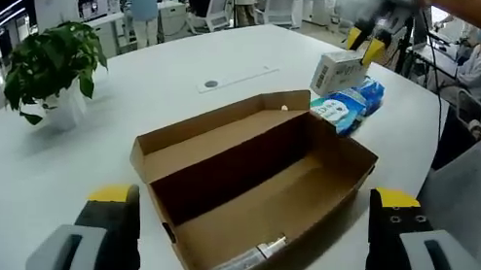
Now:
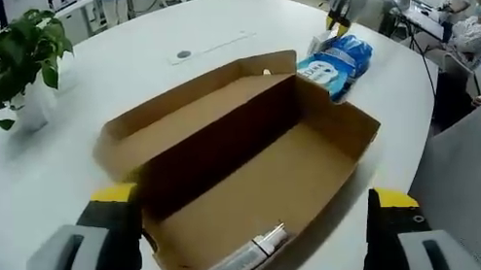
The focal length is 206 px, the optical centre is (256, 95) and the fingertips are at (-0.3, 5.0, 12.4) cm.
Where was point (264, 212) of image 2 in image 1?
[270, 225]
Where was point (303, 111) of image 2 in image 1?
[312, 144]
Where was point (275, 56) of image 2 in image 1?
[292, 94]
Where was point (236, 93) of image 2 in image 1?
[255, 124]
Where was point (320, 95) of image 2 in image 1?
[328, 131]
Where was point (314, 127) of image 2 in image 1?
[321, 159]
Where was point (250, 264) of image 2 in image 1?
[252, 265]
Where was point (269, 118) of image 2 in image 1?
[282, 147]
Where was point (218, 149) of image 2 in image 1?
[236, 169]
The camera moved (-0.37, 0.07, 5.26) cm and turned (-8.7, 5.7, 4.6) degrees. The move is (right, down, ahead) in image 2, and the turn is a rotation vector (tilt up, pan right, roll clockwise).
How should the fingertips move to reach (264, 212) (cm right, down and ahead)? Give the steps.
Match in image 1: (270, 225)
Lens distortion: too large to triangulate
Estimated depth ≈ 23.2 cm
Right of the camera ≈ 1.1 cm
Down from the camera ≈ 14.9 cm
From the fingertips = (right, down, depth) - fingertips = (1.1, 14.9, 23.2) - (-0.3, 5.0, 12.4) = (1.4, 9.9, 10.8) cm
If I closed now, would that point be between the fingertips? no
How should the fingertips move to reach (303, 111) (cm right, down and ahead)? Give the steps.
Match in image 1: (312, 144)
Lens distortion: too large to triangulate
Estimated depth ≈ 33.5 cm
Right of the camera ≈ 7.8 cm
Down from the camera ≈ 2.6 cm
From the fingertips = (right, down, depth) - fingertips = (7.8, 2.6, 33.5) - (-0.3, 5.0, 12.4) = (8.1, -2.4, 21.1) cm
If I closed now, would that point be between the fingertips? no
